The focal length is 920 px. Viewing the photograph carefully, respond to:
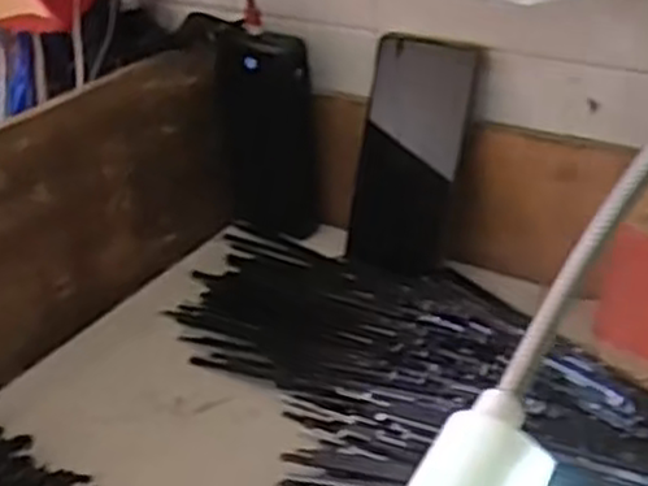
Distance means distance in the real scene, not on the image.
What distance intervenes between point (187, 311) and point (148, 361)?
61mm

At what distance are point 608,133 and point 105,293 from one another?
1.154 feet

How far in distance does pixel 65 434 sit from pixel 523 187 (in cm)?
32.7

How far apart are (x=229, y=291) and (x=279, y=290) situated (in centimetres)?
3.8

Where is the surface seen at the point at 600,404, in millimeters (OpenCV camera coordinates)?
(151, 88, 509)

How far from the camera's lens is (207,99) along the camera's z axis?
0.68 metres

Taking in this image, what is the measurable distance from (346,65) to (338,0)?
45 mm

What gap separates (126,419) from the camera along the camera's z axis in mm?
538

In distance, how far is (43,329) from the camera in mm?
601

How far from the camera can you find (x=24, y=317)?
22.98 inches

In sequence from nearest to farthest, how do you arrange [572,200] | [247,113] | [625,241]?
[625,241], [572,200], [247,113]

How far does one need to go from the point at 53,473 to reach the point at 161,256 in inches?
8.56

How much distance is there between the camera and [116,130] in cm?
61.8

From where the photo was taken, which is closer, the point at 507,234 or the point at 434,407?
the point at 434,407

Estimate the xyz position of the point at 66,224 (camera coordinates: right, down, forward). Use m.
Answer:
(-0.168, -0.012, 0.599)

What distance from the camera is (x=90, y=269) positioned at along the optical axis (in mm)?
625

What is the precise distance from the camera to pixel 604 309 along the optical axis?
0.52 m

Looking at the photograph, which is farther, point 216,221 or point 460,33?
point 216,221

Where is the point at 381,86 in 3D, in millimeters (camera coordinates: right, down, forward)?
(40, -109, 642)

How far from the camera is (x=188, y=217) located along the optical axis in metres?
0.70

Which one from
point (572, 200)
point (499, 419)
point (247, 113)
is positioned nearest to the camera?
point (499, 419)

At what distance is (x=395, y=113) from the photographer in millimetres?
639

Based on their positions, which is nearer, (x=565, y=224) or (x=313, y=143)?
(x=565, y=224)
